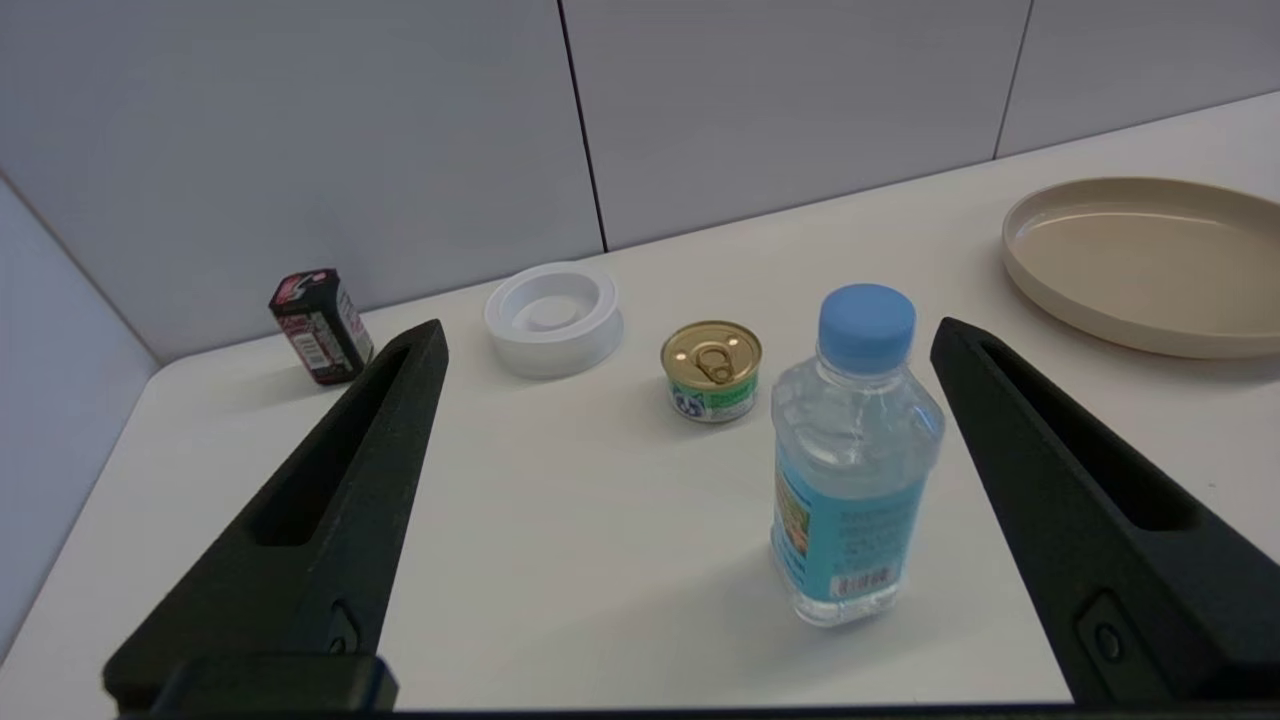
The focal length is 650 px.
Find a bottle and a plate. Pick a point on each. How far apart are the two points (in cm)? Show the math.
Bottle: at (860, 421), depth ≈ 23.6 cm
Plate: at (1140, 253), depth ≈ 50.0 cm
Difference in the image plane ≈ 32.6 cm
Depth difference = 50.0 − 23.6 = 26.4 cm
Total distance = √(difference in the image plane² + depth difference²) = √(32.6² + 26.4²) = 41.9 cm
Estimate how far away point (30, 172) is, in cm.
44.8
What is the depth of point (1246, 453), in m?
0.366
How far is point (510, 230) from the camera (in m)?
0.575
